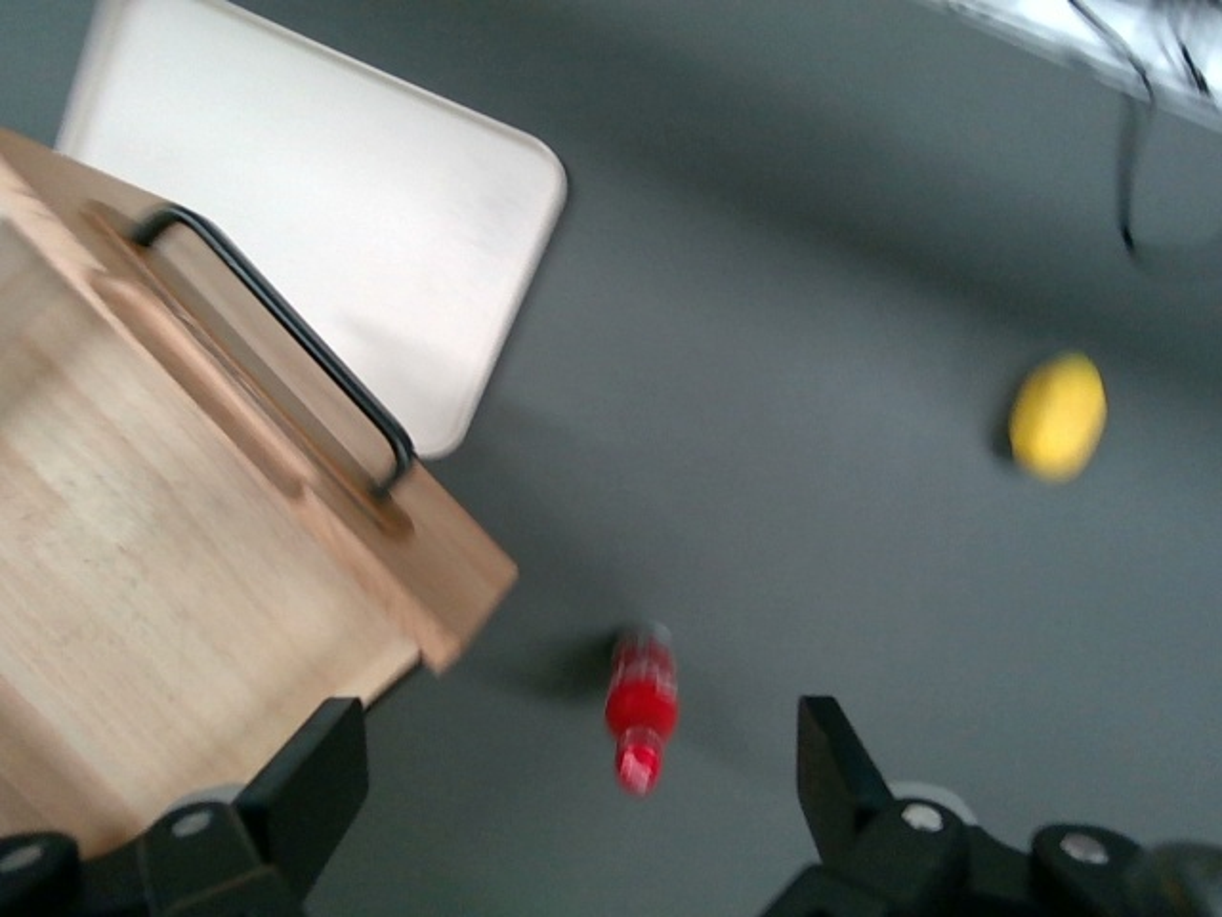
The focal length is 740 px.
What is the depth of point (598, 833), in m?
0.66
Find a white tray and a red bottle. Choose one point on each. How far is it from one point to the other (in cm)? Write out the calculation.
White tray: at (392, 209), depth ≈ 59.0 cm
Red bottle: at (642, 698), depth ≈ 50.3 cm
Offset in the image plane ≈ 41.6 cm
Depth offset = 59.0 - 50.3 = 8.7 cm
Distance = √(offset in the image plane² + depth offset²) = √(41.6² + 8.7²) = 42.5 cm
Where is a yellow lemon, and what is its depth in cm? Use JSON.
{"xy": [1058, 415], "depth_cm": 55.1}
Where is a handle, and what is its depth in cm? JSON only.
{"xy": [159, 220], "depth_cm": 32.1}
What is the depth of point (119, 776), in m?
0.43
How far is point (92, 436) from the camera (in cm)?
40.1
